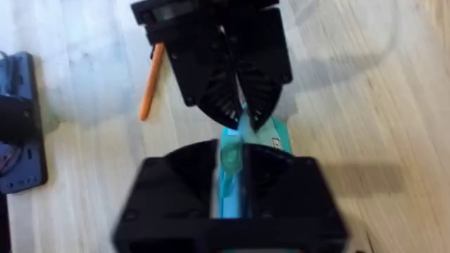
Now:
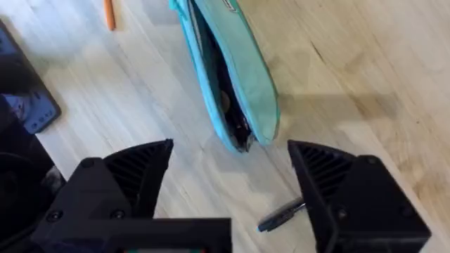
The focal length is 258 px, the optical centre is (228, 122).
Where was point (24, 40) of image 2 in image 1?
[46, 90]
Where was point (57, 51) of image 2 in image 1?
[74, 115]
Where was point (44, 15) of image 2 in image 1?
[78, 74]
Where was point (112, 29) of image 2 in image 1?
[143, 119]
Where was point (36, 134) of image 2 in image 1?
[9, 195]
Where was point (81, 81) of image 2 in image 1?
[85, 157]
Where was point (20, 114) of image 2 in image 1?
[1, 166]
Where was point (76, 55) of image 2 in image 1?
[91, 128]
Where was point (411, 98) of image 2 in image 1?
out of view
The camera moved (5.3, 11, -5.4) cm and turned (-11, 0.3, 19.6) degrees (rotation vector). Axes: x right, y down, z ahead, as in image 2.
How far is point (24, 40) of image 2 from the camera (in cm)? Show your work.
Same point in image 1: (46, 90)
Lens distortion: small
Without the rotation = (46, 90) rotated by (11, -0.3, -19.6) degrees = (32, 105)
Parallax in y = 105 - 40 = 65 px
Pixels from centre = 105 - 122 = -17 px
Depth = (focal length · move down - pixels from centre · move ahead) / parallax = (258 · 11 - (-17) · (-5.4)) / 65 = (2838 - 91.8) / 65 = 2746.2 / 65 = 42.2 cm
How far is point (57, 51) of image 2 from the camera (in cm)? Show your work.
Same point in image 1: (74, 115)
Lens distortion: small
Without the rotation = (74, 115) rotated by (11, -0.3, -19.6) degrees = (70, 119)
Parallax in y = 119 - 51 = 68 px
Pixels from centre = 119 - 122 = -3 px
Depth = (focal length · move down - pixels from centre · move ahead) / parallax = (258 · 11 - (-3) · (-5.4)) / 68 = (2838 - 16.2) / 68 = 2821.8 / 68 = 41.5 cm
